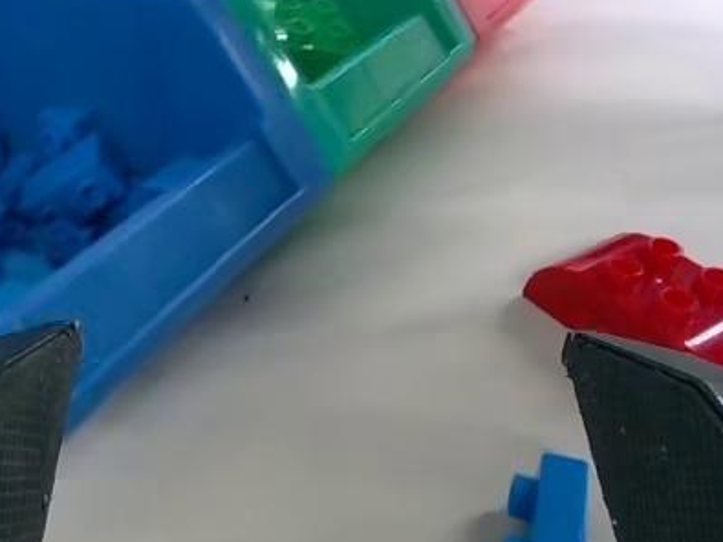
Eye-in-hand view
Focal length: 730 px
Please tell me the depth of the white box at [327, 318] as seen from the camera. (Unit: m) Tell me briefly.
I don't see any white box in this image.
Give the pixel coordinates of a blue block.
[546, 541]
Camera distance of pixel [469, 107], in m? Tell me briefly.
Pixel [469, 107] sits about 0.329 metres away.
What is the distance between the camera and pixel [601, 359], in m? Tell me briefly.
Roughly 0.098 metres.
